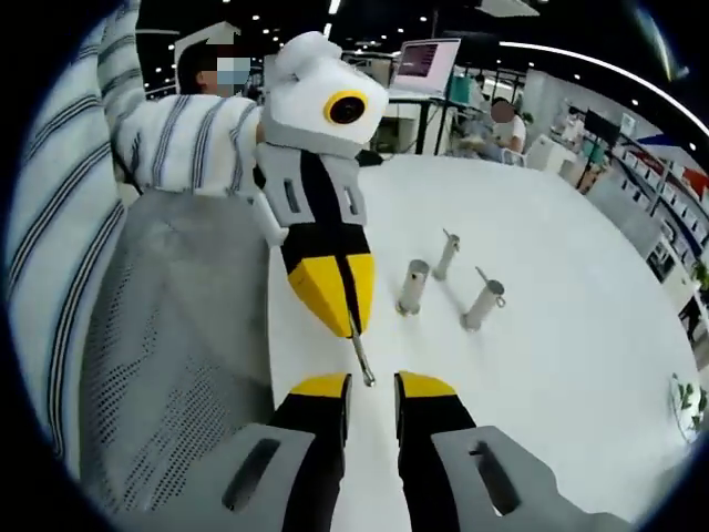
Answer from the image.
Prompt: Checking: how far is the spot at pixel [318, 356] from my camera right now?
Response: Approx. 8.1 in.

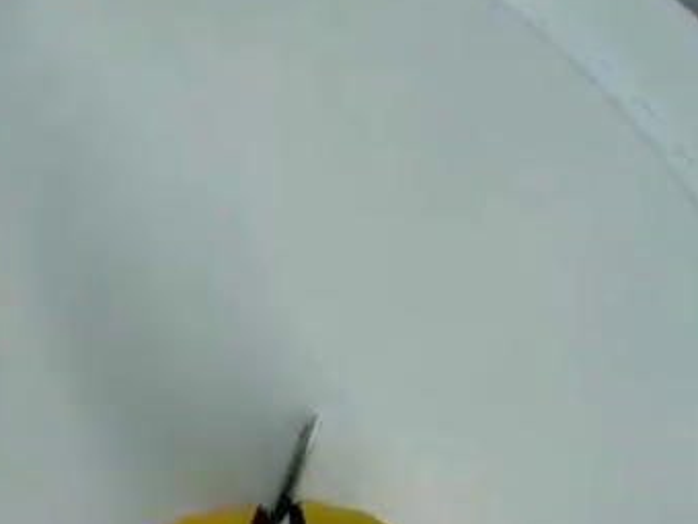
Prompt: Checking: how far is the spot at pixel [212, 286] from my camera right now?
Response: Approx. 5.5 in.

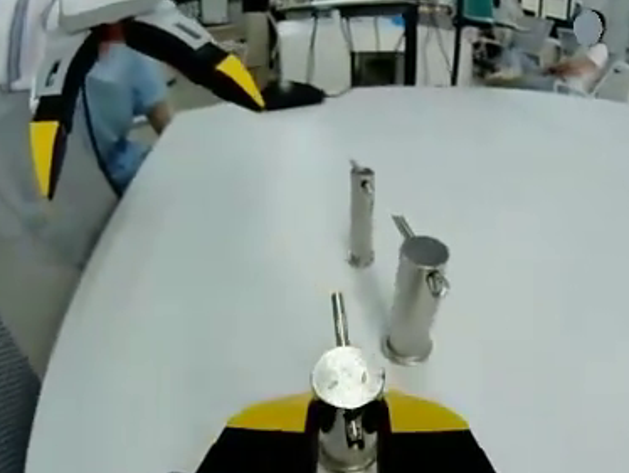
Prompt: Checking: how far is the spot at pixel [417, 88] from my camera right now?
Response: Approx. 23.2 in.

